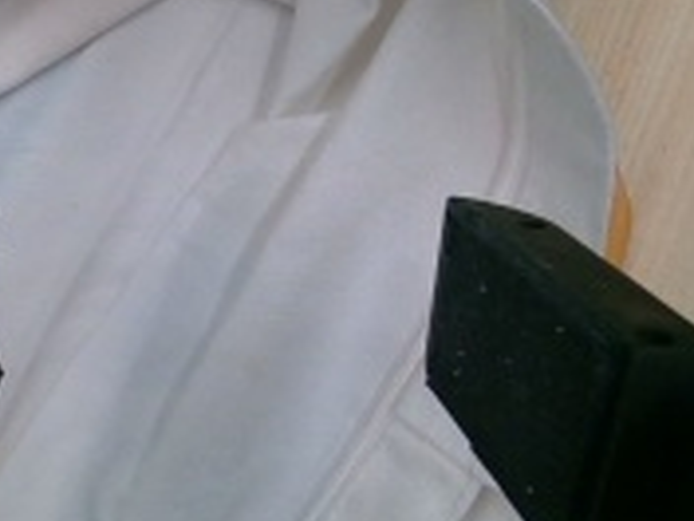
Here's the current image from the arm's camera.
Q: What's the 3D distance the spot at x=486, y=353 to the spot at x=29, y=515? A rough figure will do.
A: roughly 16 cm
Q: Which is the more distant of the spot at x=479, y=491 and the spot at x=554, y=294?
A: the spot at x=479, y=491
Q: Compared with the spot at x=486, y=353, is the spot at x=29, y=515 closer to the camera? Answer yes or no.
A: no
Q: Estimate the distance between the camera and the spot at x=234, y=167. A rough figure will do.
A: roughly 22 cm
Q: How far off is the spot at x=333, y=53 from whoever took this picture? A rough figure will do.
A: roughly 21 cm
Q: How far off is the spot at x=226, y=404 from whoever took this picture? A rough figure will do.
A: roughly 21 cm
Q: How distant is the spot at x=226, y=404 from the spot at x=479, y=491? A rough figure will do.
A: roughly 6 cm
